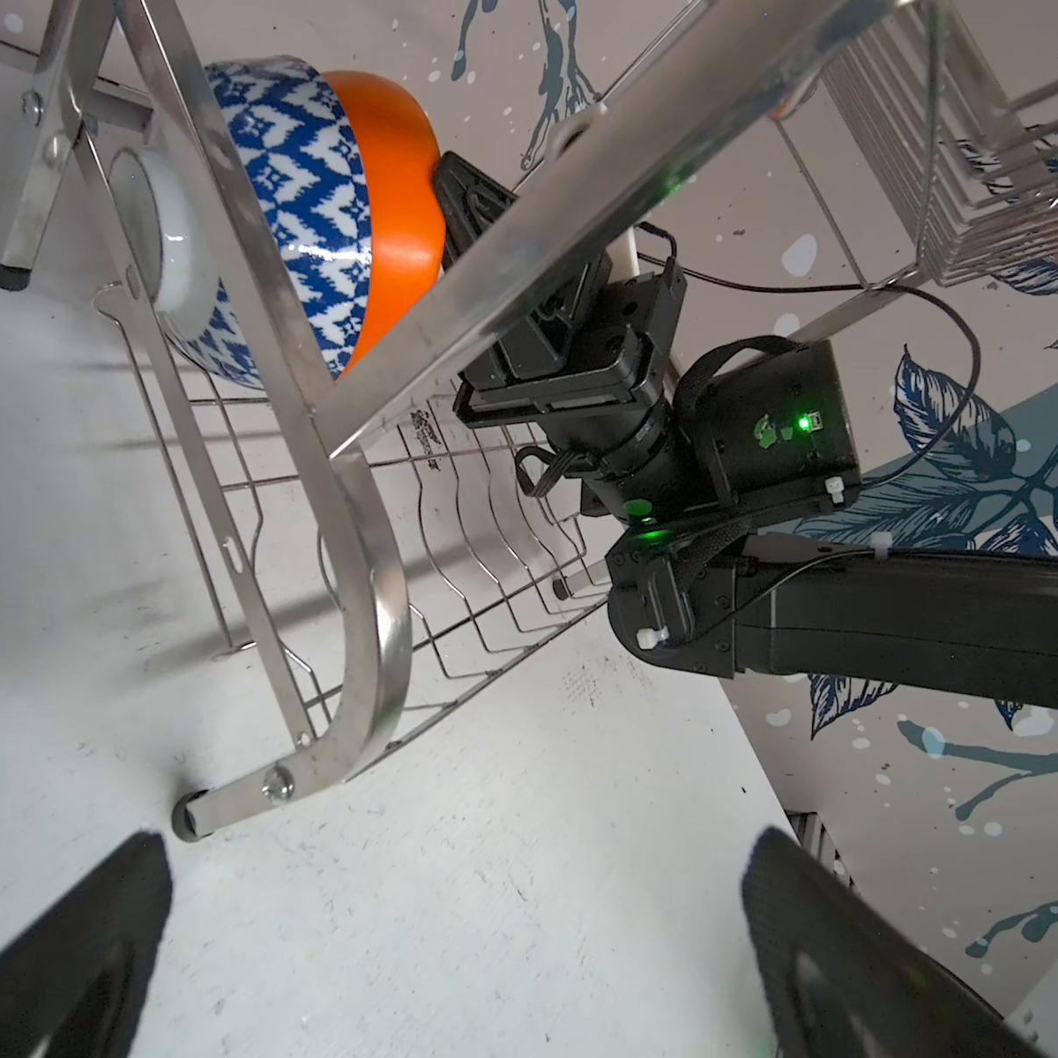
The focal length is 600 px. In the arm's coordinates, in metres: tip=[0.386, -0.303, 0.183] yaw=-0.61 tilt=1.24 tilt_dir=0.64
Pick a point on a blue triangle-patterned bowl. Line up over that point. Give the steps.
Blue triangle-patterned bowl: at (308, 209)
Where the gripper would land: (93, 936)
Gap right in the image ≈ -0.040 m (measured parallel to the ground, though from here the point appears right of the landing spot)
Gap up in the image ≈ 0.170 m
Image right, in the arm's axes = (cos(yaw), sin(yaw)) = (cos(-0.61), sin(-0.61)) = (0.820, -0.573)
Image up, in the arm's axes = (-sin(yaw), cos(yaw)) = (0.573, 0.820)
Move = gap right × image right + gap up × image up = -0.040 × (0.820, -0.573) + 0.170 × (0.573, 0.820) = (0.065, 0.162) m
New position = tip + move = (0.386, -0.303) + (0.065, 0.162) = (0.451, -0.141) m
Length of the move = √(0.065² + 0.162²) = 0.175 m
Lined up before the move (within 0.02 m)? 0.175 ≥ 0.02, so no
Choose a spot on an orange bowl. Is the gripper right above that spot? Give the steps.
Orange bowl: at (390, 184)
Where the gripper would land: (93, 936)
Gap right in the image ≈ -0.020 m (measured parallel to the ground, though from here the point appears right of the landing spot)
Gap up in the image ≈ 0.191 m
Image right, in the arm's axes = (cos(yaw), sin(yaw)) = (cos(-0.61), sin(-0.61)) = (0.820, -0.573)
Image up, in the arm's axes = (-sin(yaw), cos(yaw)) = (0.573, 0.820)
Move = gap right × image right + gap up × image up = -0.020 × (0.820, -0.573) + 0.191 × (0.573, 0.820) = (0.093, 0.168) m
New position = tip + move = (0.386, -0.303) + (0.093, 0.168) = (0.479, -0.135) m
Length of the move = √(0.093² + 0.168²) = 0.192 m
Lined up (within 0.02 m)? 0.192 ≥ 0.02, so no
